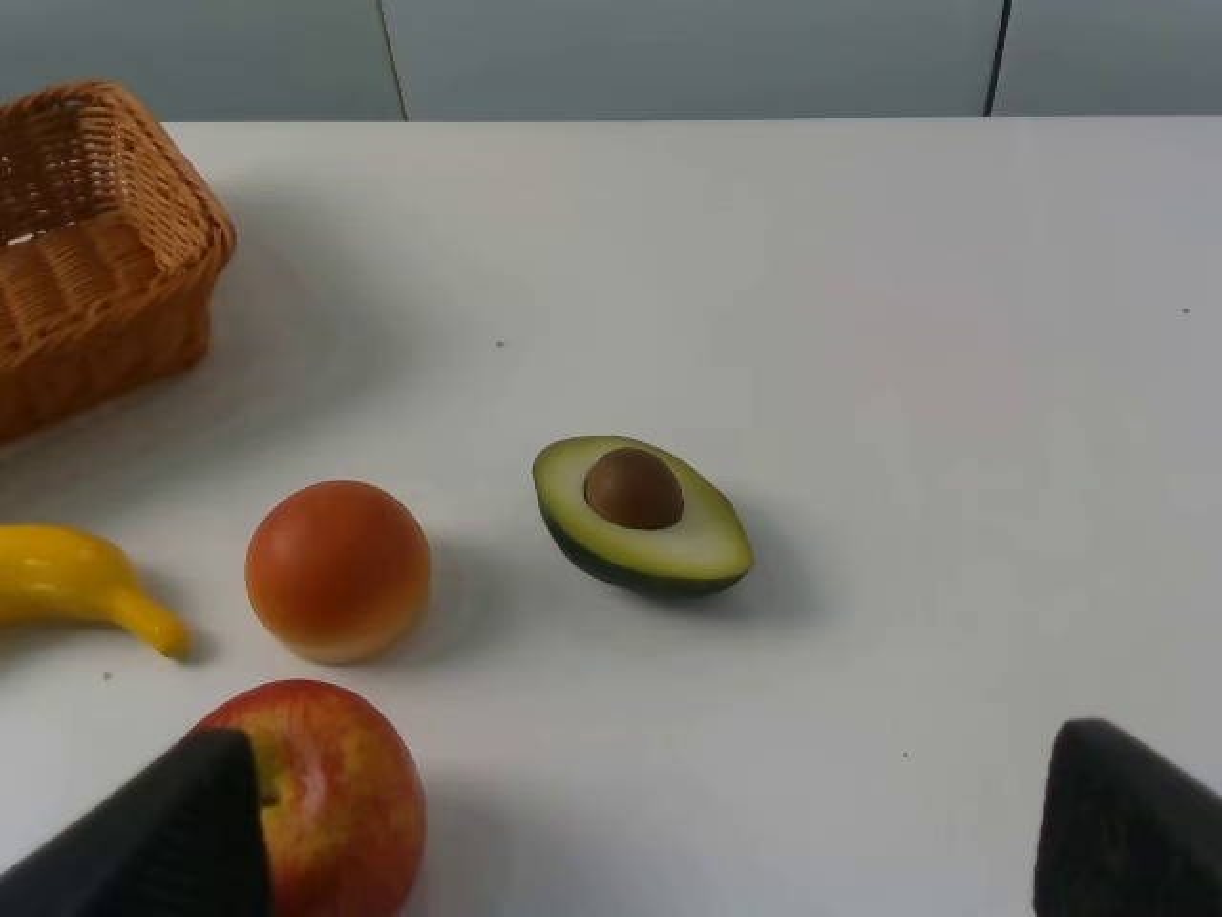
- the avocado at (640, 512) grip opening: 0.05 m
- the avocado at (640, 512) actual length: 0.08 m
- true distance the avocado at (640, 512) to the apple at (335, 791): 0.15 m
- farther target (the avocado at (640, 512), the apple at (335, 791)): the avocado
